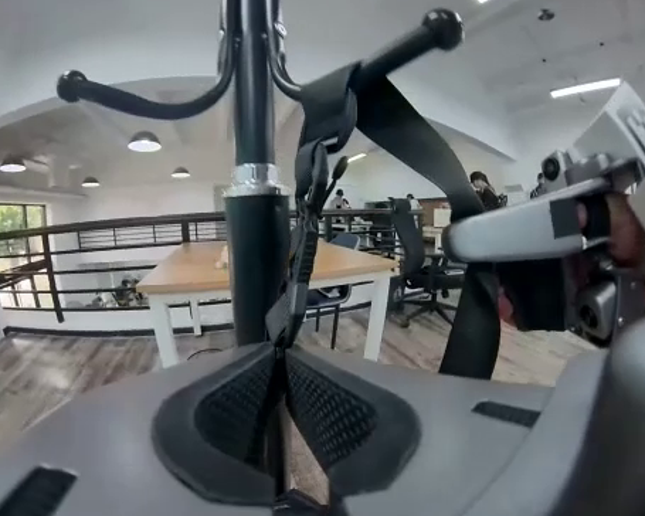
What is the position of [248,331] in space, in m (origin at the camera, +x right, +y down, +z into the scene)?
(-0.051, 0.053, 0.143)

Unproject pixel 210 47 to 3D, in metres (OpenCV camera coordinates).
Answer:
(-0.857, -1.785, 1.146)

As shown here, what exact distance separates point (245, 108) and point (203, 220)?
1.643m

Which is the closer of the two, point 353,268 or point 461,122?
point 353,268

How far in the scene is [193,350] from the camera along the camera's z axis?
1.290 meters

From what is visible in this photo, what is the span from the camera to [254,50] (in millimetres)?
111

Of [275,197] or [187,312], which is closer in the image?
[275,197]

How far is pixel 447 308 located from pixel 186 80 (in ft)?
10.222

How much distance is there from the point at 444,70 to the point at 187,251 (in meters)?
4.021

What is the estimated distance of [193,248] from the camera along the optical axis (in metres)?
1.137

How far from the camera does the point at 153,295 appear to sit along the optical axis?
519 mm

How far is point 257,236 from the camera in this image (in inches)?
5.16

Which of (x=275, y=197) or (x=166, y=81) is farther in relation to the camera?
(x=166, y=81)

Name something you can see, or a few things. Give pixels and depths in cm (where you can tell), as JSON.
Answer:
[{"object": "bag strap", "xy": [305, 231]}, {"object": "coat rack", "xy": [251, 47], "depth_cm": 10.9}]

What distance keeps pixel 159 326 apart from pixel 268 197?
0.685 metres

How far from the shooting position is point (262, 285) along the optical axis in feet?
0.470

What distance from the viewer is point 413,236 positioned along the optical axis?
6.695 feet

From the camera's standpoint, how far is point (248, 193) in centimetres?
12.5
